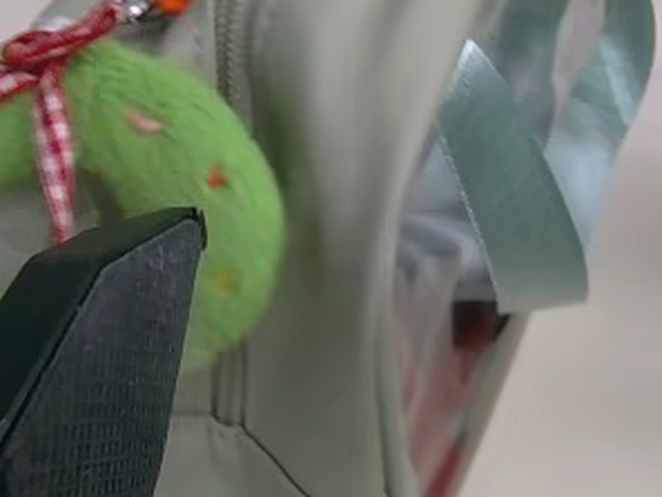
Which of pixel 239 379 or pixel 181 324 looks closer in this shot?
pixel 181 324

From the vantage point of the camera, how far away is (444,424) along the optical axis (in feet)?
0.684

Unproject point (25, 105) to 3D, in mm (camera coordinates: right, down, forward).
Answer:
(-46, -22, 138)

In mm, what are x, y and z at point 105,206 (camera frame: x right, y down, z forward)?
(-33, -6, 137)

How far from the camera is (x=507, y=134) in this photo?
16.8 cm

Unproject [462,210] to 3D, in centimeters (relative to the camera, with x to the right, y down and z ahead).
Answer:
(2.7, -0.8, 17.8)

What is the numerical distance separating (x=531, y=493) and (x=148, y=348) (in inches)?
7.33

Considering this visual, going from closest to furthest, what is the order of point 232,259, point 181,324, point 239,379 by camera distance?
point 181,324 < point 232,259 < point 239,379

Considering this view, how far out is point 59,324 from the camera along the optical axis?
0.072 meters

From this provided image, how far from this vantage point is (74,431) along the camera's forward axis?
73 mm

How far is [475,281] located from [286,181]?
0.208 feet

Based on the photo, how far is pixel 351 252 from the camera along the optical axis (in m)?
0.142

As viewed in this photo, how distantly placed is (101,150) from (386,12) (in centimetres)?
5.3

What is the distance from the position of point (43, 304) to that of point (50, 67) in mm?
71

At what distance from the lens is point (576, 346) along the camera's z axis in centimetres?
28.4

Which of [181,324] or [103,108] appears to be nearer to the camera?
[181,324]

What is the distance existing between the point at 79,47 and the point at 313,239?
0.047m

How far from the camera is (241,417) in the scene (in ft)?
0.578

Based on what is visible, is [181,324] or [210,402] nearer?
[181,324]

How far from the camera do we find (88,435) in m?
0.075

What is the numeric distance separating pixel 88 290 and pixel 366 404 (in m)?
0.090

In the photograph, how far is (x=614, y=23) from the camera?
0.804ft

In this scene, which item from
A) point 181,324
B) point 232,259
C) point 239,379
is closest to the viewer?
point 181,324
